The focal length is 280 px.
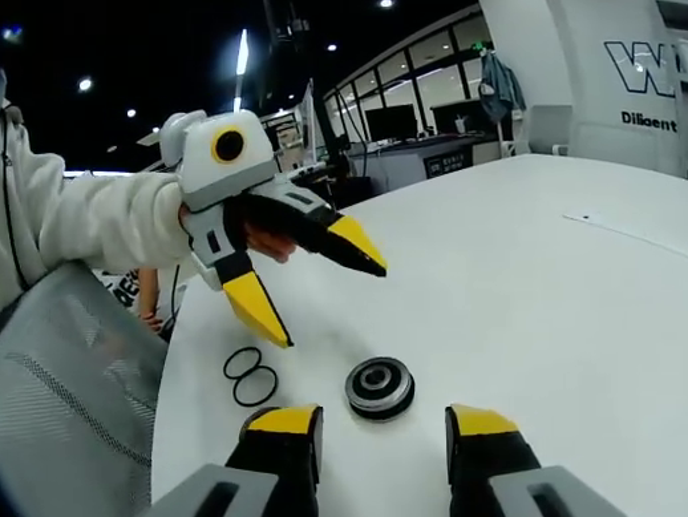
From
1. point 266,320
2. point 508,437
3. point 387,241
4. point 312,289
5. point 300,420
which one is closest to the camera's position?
point 508,437

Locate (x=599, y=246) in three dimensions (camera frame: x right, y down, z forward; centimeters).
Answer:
(29.3, -2.0, 22.6)

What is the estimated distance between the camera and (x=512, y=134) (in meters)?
2.031

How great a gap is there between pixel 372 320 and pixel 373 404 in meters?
0.107

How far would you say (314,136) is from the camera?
0.734 metres

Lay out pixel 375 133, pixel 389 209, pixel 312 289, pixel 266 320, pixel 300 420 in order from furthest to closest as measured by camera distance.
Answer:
pixel 375 133
pixel 389 209
pixel 312 289
pixel 266 320
pixel 300 420

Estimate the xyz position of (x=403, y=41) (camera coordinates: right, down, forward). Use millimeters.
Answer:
(766, -3273, 3234)

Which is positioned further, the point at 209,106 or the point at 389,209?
the point at 209,106

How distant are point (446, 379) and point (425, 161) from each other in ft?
6.943

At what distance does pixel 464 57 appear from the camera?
276.5cm

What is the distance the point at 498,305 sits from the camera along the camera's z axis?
21.0cm

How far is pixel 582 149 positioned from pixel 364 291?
118.8 centimetres

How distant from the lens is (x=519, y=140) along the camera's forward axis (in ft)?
6.392

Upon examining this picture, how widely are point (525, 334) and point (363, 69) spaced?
536.5 centimetres

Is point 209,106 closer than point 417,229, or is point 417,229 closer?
point 417,229

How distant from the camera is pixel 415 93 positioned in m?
3.782

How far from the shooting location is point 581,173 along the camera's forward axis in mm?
496

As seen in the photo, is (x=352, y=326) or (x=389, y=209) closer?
(x=352, y=326)

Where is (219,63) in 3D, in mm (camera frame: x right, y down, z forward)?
(-1798, -2711, 2935)

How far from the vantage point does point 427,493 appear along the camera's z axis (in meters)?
0.098

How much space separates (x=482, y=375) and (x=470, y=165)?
2.374 m

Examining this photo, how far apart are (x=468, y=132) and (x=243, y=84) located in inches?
137.55

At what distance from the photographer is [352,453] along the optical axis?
0.134 m
